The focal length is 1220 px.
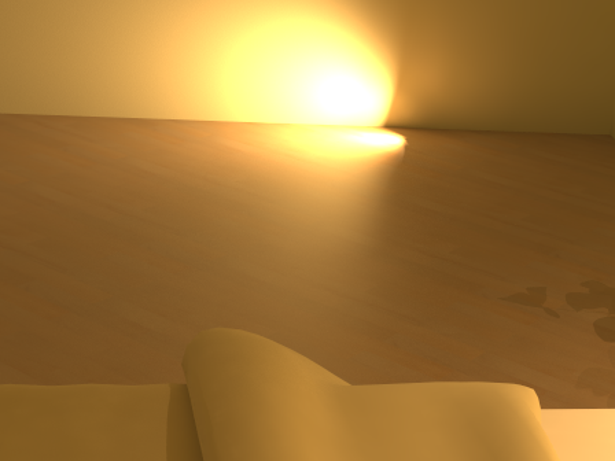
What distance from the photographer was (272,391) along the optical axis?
5.01ft

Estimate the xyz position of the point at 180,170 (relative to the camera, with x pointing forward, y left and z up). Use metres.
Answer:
(3.87, 0.40, 0.19)

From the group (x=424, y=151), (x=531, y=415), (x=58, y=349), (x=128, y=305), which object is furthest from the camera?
(x=424, y=151)

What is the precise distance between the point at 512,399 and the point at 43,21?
10.0ft

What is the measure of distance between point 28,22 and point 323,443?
121 inches

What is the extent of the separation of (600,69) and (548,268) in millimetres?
1495

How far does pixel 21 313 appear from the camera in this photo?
284 cm

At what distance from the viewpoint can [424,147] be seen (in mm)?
4290

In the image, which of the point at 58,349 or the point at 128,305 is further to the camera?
the point at 128,305

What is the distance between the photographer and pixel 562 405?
255 centimetres

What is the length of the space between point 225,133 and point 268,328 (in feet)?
5.20

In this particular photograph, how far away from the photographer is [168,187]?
372 centimetres

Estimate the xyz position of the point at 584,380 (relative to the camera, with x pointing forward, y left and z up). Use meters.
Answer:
(2.67, -0.61, -0.33)

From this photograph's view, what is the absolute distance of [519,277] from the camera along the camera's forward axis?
10.5ft

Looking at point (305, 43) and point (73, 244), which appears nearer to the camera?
point (73, 244)

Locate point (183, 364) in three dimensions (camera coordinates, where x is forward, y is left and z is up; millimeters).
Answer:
(1738, 172, -185)

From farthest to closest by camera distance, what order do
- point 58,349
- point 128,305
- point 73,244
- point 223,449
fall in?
point 73,244
point 128,305
point 58,349
point 223,449

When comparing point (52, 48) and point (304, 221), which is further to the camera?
point (52, 48)

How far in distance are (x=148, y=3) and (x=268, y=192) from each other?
3.20 ft

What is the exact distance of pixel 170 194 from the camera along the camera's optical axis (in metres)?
3.66

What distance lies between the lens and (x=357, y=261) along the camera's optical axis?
10.7ft

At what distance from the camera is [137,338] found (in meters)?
2.75

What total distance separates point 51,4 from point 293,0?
84 centimetres
